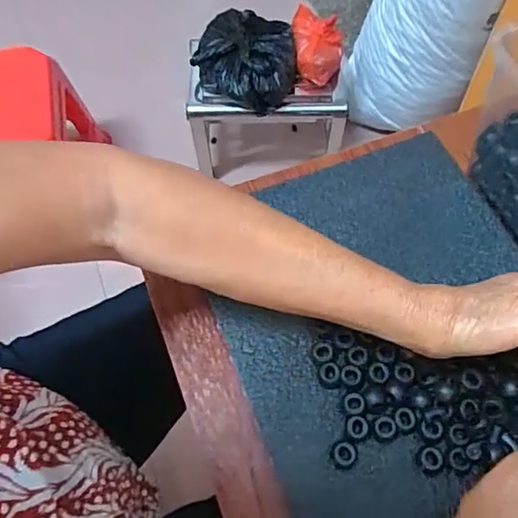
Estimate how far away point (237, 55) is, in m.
0.891
